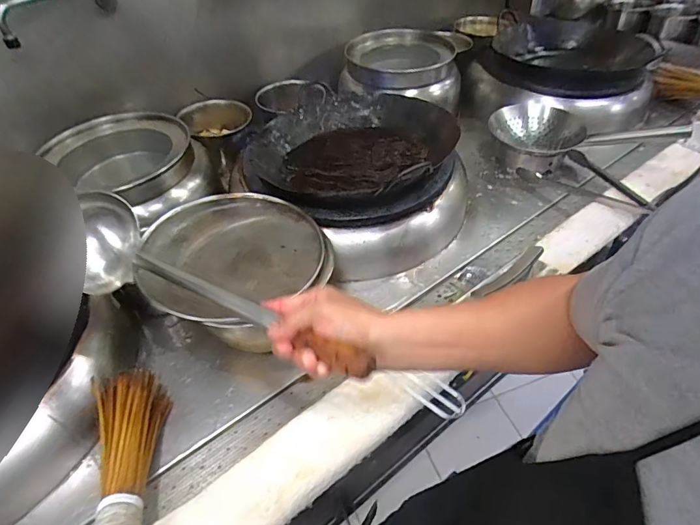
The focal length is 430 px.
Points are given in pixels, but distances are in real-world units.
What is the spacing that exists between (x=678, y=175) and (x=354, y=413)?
3.022 feet

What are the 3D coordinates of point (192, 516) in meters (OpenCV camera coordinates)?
(-0.195, 0.314, 0.530)

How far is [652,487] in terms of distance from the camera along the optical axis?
0.196 metres

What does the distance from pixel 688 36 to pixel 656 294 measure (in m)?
1.556

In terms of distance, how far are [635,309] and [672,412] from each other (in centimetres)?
6.1

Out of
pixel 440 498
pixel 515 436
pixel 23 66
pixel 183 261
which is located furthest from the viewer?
pixel 515 436

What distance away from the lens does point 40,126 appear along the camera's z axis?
1.036m

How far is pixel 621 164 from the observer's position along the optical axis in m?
1.061

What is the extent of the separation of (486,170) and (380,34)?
1.959 feet

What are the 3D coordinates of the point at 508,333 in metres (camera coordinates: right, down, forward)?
(0.154, 0.069, 0.415)

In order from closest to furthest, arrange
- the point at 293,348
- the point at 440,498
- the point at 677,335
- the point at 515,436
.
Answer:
the point at 677,335, the point at 293,348, the point at 440,498, the point at 515,436

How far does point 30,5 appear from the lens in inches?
35.44

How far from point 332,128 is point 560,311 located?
821 mm

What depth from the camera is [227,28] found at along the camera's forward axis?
1427mm

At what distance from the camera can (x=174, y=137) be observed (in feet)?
3.222

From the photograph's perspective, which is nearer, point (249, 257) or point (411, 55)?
point (249, 257)

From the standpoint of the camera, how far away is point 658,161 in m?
1.002

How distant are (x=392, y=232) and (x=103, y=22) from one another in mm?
842

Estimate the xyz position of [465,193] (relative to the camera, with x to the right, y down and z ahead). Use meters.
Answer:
(0.272, -0.163, 1.014)

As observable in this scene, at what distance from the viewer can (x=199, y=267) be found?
28.17 inches

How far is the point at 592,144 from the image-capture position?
3.372ft

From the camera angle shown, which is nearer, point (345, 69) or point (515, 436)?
point (345, 69)

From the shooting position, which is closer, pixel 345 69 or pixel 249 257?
pixel 249 257
